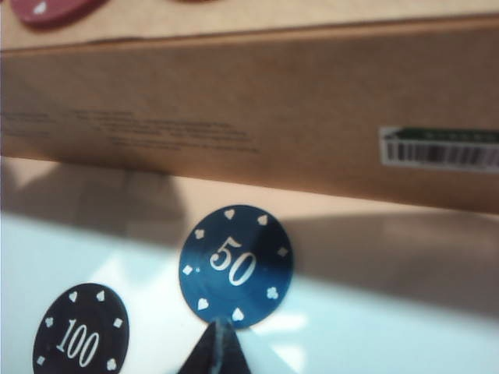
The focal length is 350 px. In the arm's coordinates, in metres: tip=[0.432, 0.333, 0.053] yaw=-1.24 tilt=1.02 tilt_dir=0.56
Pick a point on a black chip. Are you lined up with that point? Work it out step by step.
Black chip: pixel (80, 337)
Where the gripper would land if lowered straight down: (236, 325)
Error right in the image ≈ -0.056 m
Error up in the image ≈ -0.004 m
Image right, in the arm's axes = (cos(yaw), sin(yaw)) = (cos(-1.24), sin(-1.24)) = (0.325, -0.946)
Image up, in the arm's axes = (-sin(yaw), cos(yaw)) = (0.946, 0.325)
Move = error right × image right + error up × image up = -0.056 × (0.325, -0.946) + (-0.004) × (0.946, 0.325) = (-0.022, 0.052) m
New position = tip + move = (0.432, 0.333) + (-0.022, 0.052) = (0.410, 0.385) m
Distance to move = √((-0.022)² + 0.052²) = 0.056 m
Lined up (within 0.02 m)? 0.056 ≥ 0.02, so no
